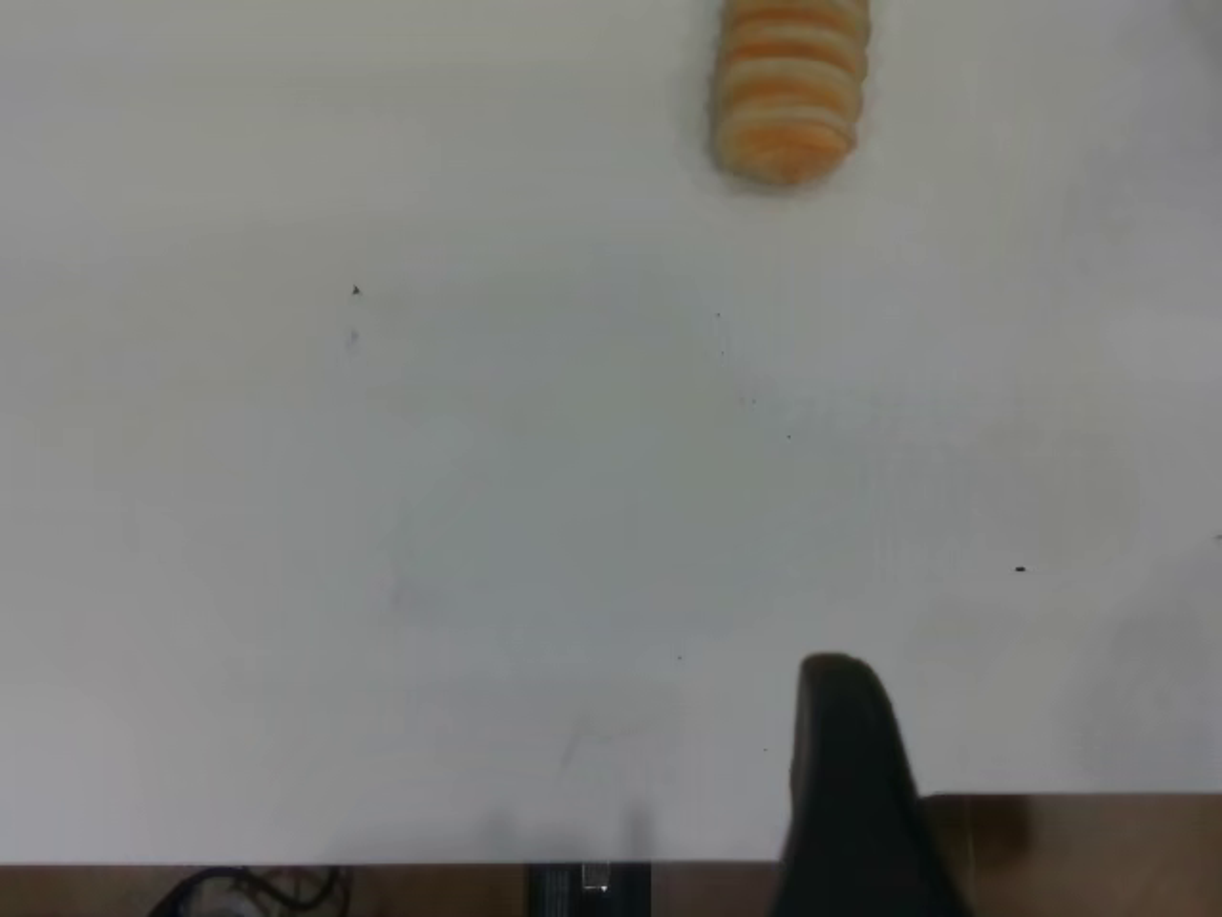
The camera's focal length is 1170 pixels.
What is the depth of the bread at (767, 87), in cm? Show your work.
Physical span ≈ 6.2 cm
Opposite edges: (716, 84), (861, 95)
Span in the image = √((861 - 716)² + (95 - 84)²) = 145 px
Depth = focal length · physical span / span in the image = 1170 · 6.2 / 145 = 50.0 cm
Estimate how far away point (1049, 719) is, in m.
0.47
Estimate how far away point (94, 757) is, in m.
0.45
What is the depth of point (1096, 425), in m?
0.51
